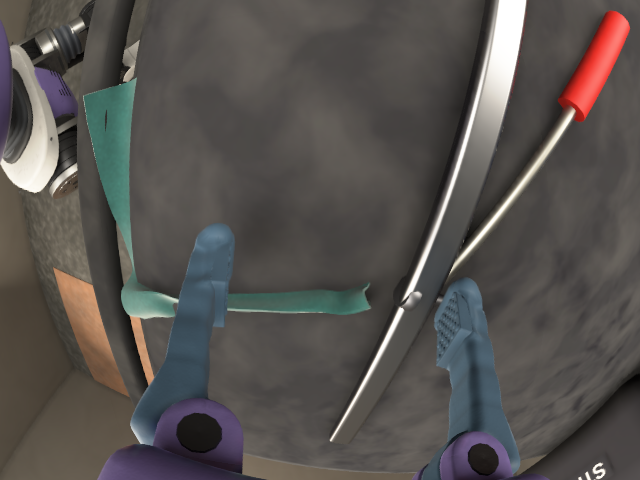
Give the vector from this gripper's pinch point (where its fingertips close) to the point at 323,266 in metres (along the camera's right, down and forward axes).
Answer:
(-0.009, -0.003, 0.018)

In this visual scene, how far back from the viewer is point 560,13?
0.272 feet

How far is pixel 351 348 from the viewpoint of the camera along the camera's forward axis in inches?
6.92

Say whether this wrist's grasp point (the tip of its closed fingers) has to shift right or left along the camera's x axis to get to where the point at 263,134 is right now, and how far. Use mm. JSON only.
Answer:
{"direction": "left", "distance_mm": 36}

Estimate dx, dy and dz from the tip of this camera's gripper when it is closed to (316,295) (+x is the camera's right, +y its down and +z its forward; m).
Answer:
(-0.012, 0.012, 0.020)

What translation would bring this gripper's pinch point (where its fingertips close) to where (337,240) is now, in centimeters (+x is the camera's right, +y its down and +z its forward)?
(-0.2, -1.7, 1.1)

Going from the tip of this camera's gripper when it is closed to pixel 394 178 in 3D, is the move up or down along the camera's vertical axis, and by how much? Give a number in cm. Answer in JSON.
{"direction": "up", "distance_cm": 4.6}

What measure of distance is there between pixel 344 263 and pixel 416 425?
0.181m

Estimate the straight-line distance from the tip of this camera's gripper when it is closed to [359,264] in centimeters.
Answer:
2.0

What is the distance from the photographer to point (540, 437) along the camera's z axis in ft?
0.797

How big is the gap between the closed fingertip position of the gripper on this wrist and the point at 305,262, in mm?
26

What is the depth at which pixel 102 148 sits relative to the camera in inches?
5.35

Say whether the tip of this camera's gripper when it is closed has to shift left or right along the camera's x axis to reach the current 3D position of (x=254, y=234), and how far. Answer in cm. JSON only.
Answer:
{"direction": "left", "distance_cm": 4.4}

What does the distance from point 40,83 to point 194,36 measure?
2.050 feet

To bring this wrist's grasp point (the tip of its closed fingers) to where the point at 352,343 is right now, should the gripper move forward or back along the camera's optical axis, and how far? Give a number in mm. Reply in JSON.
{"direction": "forward", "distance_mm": 40}

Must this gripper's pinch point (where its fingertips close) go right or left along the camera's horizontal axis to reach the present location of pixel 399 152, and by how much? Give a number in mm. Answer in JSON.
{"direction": "right", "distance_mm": 26}

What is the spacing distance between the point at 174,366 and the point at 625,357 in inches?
16.40

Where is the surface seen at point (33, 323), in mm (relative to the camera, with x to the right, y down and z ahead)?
(-1986, 579, 1276)

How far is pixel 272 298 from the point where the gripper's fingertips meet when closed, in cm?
4.7

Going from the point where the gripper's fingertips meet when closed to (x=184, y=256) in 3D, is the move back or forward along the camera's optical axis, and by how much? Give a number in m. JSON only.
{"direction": "forward", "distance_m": 0.022}
